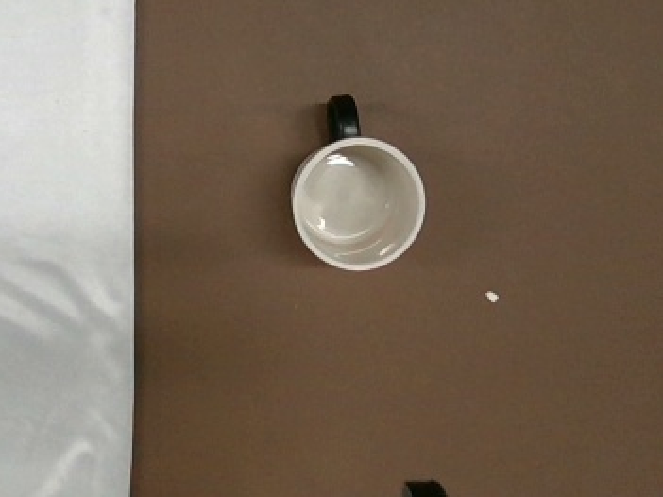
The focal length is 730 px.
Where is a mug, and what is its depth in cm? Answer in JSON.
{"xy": [357, 189], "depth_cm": 60.0}
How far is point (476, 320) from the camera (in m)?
0.618
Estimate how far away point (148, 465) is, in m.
0.637
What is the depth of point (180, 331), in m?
0.621
